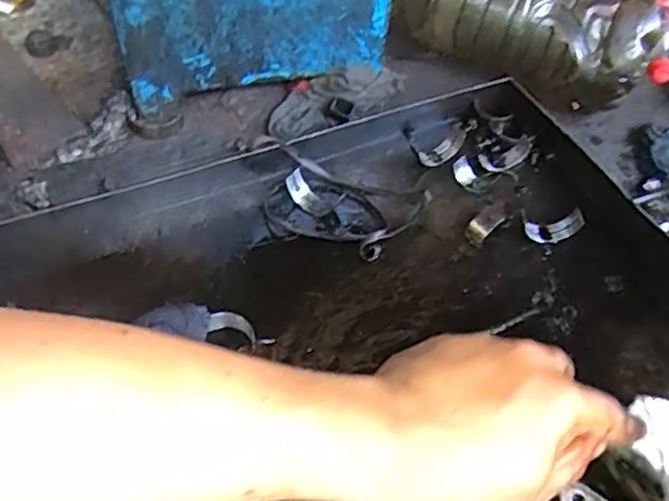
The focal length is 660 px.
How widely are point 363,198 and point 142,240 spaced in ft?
0.894

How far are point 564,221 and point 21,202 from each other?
0.656 m

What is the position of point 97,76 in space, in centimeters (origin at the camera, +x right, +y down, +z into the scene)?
(-34.2, -25.1, 96.9)

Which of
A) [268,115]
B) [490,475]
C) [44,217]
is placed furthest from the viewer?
[268,115]

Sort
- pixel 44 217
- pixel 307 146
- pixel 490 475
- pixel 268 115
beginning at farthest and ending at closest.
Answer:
pixel 268 115
pixel 307 146
pixel 44 217
pixel 490 475

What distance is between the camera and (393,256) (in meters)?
0.773

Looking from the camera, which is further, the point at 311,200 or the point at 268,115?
the point at 268,115

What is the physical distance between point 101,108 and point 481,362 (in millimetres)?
749

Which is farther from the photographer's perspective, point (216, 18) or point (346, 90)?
point (346, 90)

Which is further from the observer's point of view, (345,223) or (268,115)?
(268,115)

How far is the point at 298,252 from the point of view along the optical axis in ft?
2.574

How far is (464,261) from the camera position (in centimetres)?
77.1

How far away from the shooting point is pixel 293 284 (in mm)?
768

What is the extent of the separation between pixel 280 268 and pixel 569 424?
0.518 metres

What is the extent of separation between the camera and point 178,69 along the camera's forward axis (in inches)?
33.82

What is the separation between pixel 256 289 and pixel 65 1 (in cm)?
62.5

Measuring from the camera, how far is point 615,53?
854 millimetres

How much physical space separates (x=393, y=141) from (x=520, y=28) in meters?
0.228

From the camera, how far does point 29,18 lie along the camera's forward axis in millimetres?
1038

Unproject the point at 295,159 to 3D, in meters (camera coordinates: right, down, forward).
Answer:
(-0.049, -0.115, 0.834)

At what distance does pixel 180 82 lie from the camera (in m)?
0.876

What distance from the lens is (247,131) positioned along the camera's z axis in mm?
920

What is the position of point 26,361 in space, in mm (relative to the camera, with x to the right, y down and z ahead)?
(-107, 39, 232)
